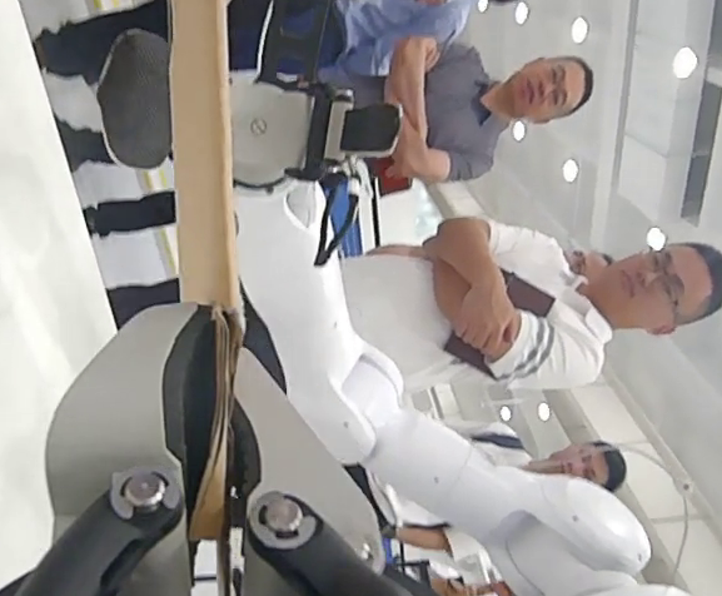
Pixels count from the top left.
**Question:** Is the point at (548, 428) nearer to the camera than the point at (441, 296), or the other way round?
**Answer:** The point at (441, 296)

**Question:** Depth reading at the point at (702, 306)?
**Answer:** 1.3 m

**Question:** I'd like the distance from the camera to the point at (458, 271).
**Answer:** 1.3 m

**Question:** Estimate how far from the lens the point at (106, 375) is.
**Answer:** 0.1 m

**Question:** Between the point at (347, 544) and the point at (217, 224), which is further from where the shot was taken?
**Answer:** The point at (217, 224)

**Question:** How far are the point at (106, 375) and the point at (441, 296) from each other?
**Answer:** 1.2 m

